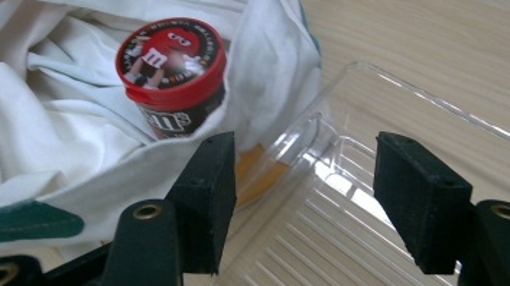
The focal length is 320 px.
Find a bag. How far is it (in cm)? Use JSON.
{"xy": [71, 159], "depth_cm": 22.7}
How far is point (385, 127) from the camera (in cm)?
24.4
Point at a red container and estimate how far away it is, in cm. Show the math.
Position in the image: (171, 54)
Edge pixels: (136, 102), (220, 39)
Apparent span = √((220 - 136)² + (102 - 39)²) = 105 px
Physical span ≈ 6.2 cm
Distance = focal length × physical span / apparent span = 320 × 6.2 / 105 = 18.9 cm
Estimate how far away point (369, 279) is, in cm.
18.9
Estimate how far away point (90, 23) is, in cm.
30.8
